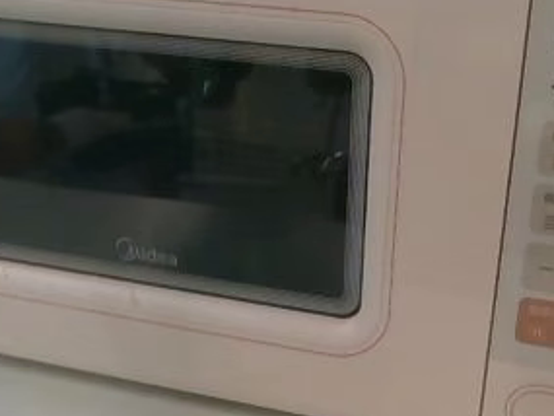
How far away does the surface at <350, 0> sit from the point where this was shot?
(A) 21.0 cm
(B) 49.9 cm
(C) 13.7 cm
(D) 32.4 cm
D
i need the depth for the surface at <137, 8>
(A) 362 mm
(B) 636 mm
A
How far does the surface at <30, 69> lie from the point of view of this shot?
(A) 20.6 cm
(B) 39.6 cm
B
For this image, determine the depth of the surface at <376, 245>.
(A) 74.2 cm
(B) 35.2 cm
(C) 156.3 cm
B
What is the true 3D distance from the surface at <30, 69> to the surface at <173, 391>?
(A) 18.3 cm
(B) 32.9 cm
A
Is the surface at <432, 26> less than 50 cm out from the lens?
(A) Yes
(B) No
A
